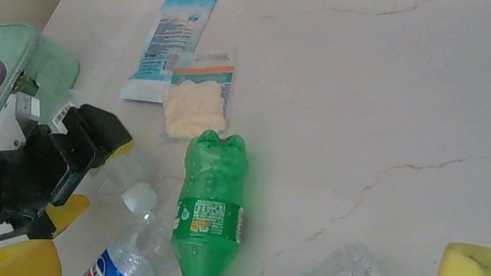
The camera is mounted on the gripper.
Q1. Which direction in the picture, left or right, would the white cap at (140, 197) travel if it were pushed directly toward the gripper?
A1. right

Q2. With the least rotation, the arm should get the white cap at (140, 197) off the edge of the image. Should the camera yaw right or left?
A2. right

